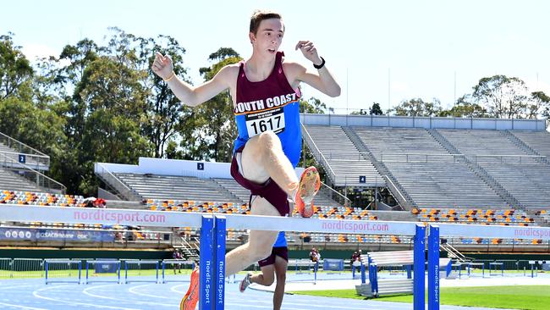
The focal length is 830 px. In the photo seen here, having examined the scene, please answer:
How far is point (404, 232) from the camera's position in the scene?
5625 millimetres

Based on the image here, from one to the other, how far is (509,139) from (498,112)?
17575mm

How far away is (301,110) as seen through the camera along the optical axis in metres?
62.7

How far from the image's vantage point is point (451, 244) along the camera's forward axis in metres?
41.3

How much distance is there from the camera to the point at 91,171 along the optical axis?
52312 mm

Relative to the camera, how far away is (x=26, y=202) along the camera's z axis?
33.9 metres

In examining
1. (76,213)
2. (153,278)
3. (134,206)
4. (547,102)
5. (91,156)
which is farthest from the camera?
(547,102)

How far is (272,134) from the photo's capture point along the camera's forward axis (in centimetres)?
518

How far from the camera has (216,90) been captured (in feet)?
18.6

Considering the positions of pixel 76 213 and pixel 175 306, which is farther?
pixel 175 306

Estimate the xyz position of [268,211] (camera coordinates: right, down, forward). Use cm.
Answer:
(-4, 36, 537)

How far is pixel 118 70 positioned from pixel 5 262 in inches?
1152

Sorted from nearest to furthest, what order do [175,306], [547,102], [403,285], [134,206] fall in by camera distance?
[175,306], [403,285], [134,206], [547,102]

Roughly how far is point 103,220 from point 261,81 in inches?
58.1

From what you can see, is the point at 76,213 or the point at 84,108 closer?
the point at 76,213

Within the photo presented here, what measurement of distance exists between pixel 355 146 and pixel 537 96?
28269mm

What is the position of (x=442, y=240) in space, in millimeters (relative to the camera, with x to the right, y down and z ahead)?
(8343, 4266, 41219)

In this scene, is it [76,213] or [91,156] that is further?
[91,156]

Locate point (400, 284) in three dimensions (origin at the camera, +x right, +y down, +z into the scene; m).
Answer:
(3.18, 3.26, 20.98)

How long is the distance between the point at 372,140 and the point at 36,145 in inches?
839

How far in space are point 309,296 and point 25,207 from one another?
613 inches

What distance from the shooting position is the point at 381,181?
156ft

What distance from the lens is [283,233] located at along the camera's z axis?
570cm
